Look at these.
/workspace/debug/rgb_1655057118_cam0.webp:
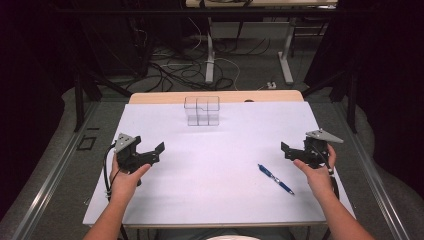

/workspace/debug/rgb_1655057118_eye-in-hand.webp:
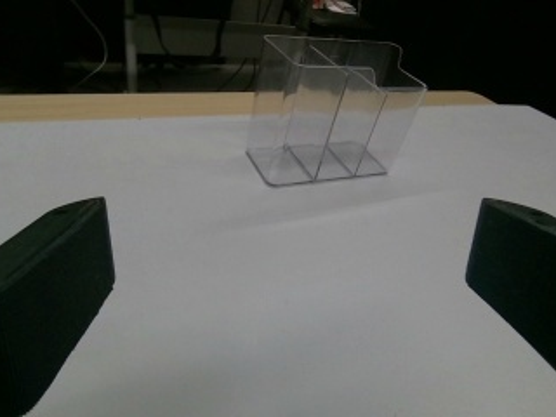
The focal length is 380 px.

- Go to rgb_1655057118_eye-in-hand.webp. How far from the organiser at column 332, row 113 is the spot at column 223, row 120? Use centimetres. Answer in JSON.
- {"value_cm": 13.9}
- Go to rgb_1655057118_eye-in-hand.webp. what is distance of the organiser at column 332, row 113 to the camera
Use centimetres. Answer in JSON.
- {"value_cm": 28.6}
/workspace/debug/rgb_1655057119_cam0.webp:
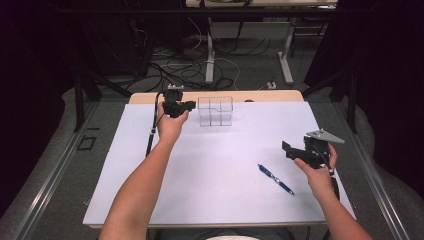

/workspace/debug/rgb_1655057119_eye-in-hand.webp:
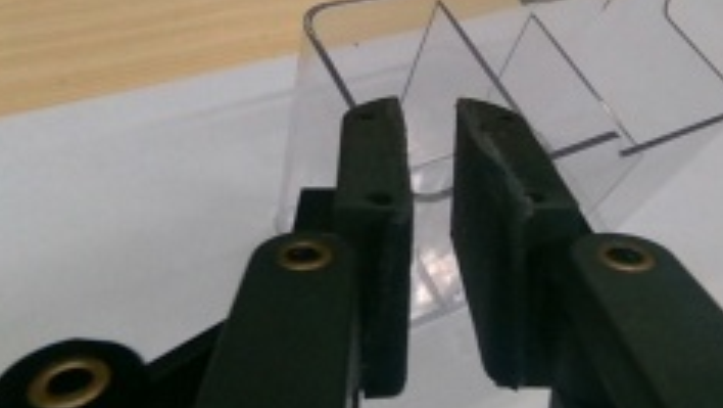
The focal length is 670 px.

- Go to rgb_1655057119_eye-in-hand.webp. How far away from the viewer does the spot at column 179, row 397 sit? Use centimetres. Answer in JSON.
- {"value_cm": 7.0}
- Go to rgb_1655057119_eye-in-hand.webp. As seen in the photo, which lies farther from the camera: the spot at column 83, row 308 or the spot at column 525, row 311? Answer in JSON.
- {"value": "spot at column 83, row 308"}
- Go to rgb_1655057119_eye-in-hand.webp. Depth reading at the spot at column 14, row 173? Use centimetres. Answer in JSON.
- {"value_cm": 24.1}
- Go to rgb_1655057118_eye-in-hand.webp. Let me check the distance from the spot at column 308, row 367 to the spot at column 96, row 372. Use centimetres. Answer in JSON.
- {"value_cm": 10.4}
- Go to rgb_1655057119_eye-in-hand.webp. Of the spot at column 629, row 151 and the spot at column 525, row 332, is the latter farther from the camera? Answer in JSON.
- {"value": false}
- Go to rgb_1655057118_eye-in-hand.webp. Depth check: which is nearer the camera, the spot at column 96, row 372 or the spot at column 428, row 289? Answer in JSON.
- {"value": "spot at column 96, row 372"}
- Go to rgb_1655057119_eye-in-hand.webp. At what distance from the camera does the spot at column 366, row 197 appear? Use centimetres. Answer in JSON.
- {"value_cm": 8.6}
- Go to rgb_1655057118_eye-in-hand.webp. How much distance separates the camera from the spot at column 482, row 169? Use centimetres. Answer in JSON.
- {"value_cm": 40.8}
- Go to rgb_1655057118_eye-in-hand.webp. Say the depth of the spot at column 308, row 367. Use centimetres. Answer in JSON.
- {"value_cm": 19.7}
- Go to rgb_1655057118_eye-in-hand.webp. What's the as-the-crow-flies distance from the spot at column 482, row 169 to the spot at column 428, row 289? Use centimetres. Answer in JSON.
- {"value_cm": 21.3}
